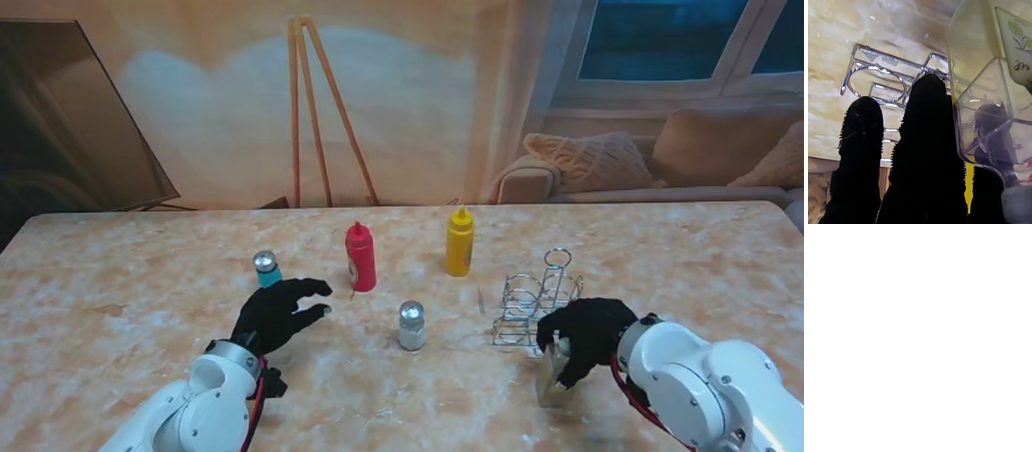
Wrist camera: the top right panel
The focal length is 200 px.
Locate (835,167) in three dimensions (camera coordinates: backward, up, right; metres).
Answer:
(-0.468, -0.122, -0.180)

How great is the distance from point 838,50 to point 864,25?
42 mm

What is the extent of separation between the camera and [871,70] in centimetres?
22.4

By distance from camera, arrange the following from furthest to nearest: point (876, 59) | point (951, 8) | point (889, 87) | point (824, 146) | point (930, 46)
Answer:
point (824, 146)
point (889, 87)
point (876, 59)
point (930, 46)
point (951, 8)

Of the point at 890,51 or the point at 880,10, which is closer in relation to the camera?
the point at 880,10

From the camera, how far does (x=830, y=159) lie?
18.76 inches

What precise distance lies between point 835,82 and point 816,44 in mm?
53

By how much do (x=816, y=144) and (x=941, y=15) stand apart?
0.351m

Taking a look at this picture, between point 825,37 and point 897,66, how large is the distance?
6.7cm

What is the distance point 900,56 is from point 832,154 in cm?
33.5

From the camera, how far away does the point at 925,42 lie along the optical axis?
187mm

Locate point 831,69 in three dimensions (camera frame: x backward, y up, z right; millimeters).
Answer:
(-229, 45, -92)

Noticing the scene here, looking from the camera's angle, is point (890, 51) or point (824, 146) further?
point (824, 146)

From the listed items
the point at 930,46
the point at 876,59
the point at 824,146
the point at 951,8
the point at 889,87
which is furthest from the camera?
the point at 824,146

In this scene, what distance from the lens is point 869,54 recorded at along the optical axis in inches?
8.12

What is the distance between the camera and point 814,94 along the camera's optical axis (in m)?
0.271

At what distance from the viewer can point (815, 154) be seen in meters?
0.459

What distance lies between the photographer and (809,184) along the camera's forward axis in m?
0.430

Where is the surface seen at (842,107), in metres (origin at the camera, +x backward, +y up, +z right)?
(-0.291, 0.006, -0.103)

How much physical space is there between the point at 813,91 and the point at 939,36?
0.174 m

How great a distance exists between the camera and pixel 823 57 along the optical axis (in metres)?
0.217

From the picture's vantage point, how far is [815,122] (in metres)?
0.335

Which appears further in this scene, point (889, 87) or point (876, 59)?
point (889, 87)
